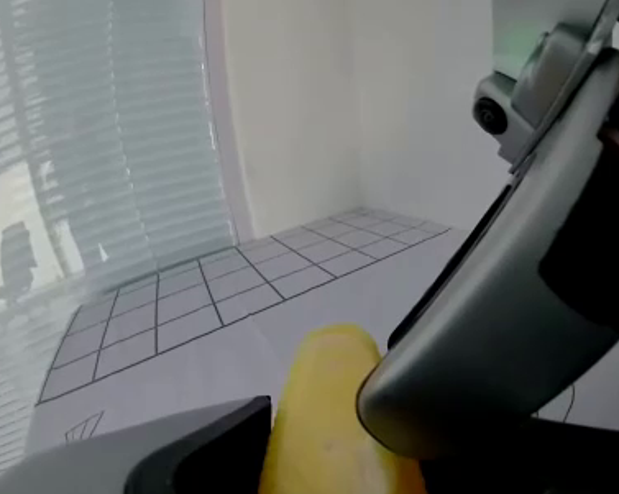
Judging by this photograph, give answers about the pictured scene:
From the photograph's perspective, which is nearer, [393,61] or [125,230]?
[125,230]

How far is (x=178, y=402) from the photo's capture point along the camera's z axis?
5.77 inches

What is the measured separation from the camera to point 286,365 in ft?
0.561

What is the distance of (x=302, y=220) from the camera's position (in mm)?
493

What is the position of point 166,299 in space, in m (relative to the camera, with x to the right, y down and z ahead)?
(-0.180, 0.062, 0.287)

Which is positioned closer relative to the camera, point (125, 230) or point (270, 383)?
point (270, 383)

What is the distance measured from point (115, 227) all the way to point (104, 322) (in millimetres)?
155

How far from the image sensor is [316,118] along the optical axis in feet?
1.501

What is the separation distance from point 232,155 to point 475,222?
1.346ft

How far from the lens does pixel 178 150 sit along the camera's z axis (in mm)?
366

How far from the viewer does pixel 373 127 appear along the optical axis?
0.482m

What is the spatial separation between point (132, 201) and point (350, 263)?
0.341m

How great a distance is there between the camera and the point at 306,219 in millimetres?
497

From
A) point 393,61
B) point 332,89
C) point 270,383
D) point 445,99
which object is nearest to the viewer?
point 270,383

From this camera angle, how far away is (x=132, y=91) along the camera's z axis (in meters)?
0.306

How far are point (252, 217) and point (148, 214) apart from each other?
0.171m

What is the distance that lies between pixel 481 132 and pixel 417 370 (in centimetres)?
40.5

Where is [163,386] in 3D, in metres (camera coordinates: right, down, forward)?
(-0.116, 0.105, 0.161)

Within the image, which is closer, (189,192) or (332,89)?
(189,192)

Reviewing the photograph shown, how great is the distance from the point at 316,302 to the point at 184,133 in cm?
33.5

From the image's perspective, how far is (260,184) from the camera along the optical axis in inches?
17.14

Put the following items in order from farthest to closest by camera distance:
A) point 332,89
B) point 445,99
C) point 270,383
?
point 332,89, point 445,99, point 270,383

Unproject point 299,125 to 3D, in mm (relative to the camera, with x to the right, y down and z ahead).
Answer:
(-20, -226, 445)
